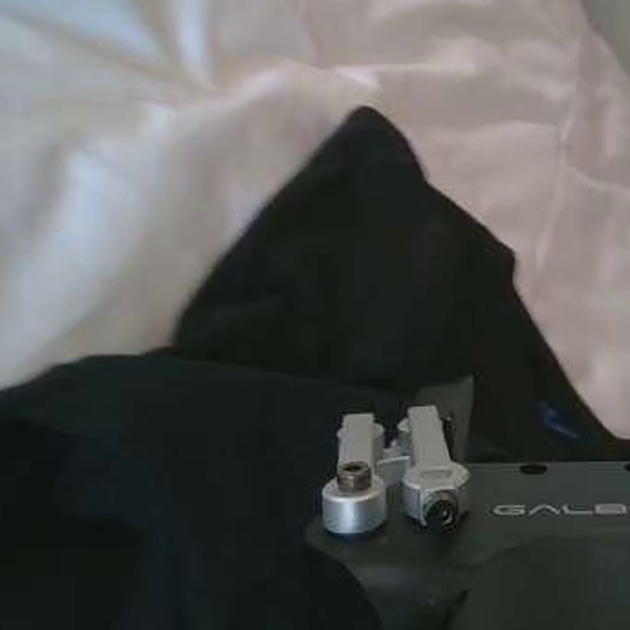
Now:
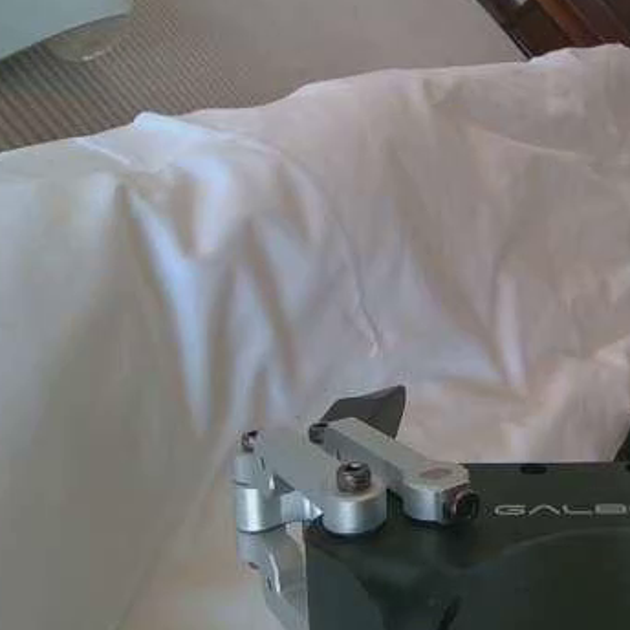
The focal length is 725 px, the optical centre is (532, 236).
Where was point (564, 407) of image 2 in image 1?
[262, 104]
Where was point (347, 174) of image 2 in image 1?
out of view
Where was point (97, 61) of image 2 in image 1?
out of view
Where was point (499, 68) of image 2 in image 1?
out of view
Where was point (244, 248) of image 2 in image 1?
out of view
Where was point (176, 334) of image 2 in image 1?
out of view
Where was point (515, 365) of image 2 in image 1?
[195, 44]
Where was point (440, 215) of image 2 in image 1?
out of view
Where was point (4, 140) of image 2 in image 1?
out of view
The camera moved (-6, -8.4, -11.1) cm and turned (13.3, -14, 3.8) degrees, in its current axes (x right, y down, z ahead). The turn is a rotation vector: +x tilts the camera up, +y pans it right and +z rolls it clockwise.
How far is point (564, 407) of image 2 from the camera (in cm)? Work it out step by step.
In image 1: (262, 104)
Lens distortion: small
With the camera's turn undone = (262, 104) rotated by (-13.3, 14, -3.8) degrees = (451, 288)
Parallax in y = 288 - 407 = -119 px
Pixels from centre = 288 - 236 = 52 px
Depth = (focal length × move down - pixels from centre × move ahead) / parallax = (725 × (-8.4) - 52 × (-11.1)) / (-119) = (-6090 - (-577.2)) / (-119) = -5512.8 / (-119) = 46.3 cm
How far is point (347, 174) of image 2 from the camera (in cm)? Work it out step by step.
In image 1: out of view, so can't triangulate
Depth by eye ≈ 37.9 cm
